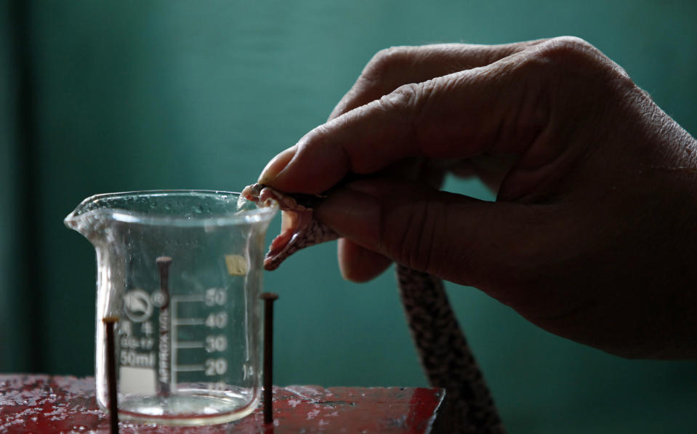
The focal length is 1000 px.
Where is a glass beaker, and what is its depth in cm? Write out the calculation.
Position in the image: (178, 302)
Edge pixels: (163, 190), (195, 424)
Size in pixels = sqrt((195 - 163)^2 + (424 - 190)^2) = 236 px
Actual size: about 5.9 cm
Distance = focal length * actual size / size in pixels = 1000 * 5.9 / 236 = 25.0 cm
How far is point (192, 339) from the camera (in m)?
0.247
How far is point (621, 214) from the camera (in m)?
0.271
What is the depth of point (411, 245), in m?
0.285
